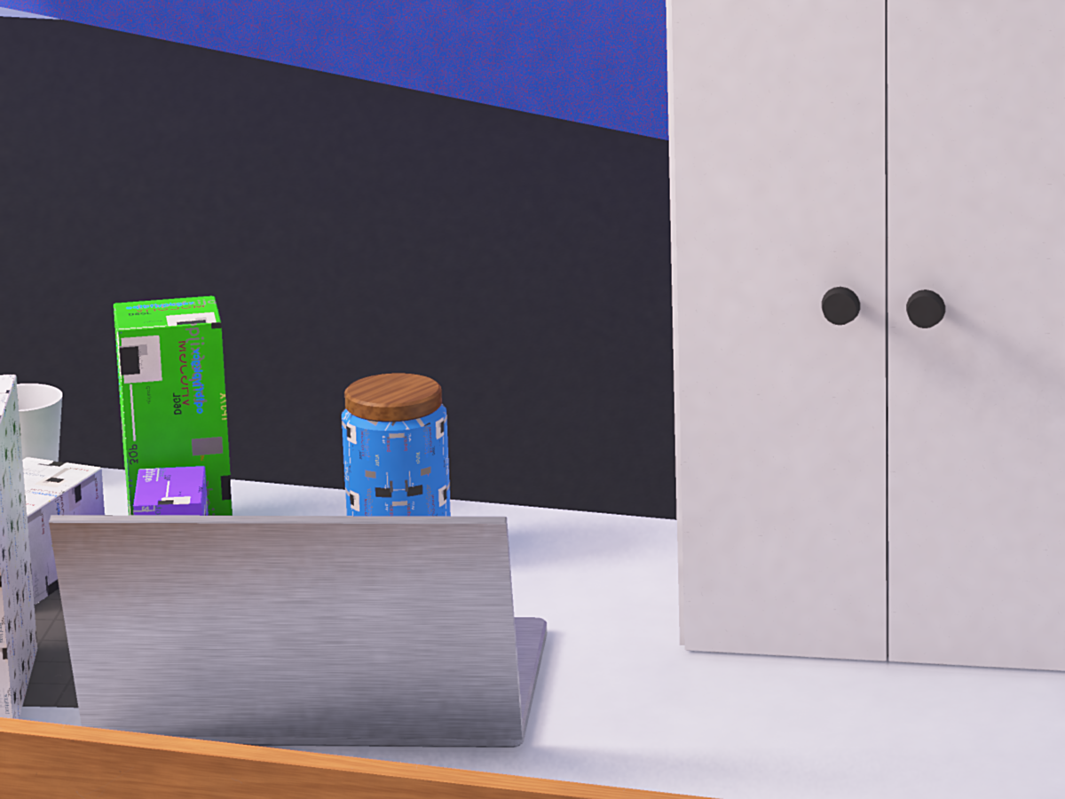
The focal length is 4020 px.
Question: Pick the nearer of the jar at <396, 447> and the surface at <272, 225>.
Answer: The jar at <396, 447>.

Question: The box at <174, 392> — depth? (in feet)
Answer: Around 10.3 ft.

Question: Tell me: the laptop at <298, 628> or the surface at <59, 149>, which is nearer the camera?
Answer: The laptop at <298, 628>.

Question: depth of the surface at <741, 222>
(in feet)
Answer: Around 9.3 ft.

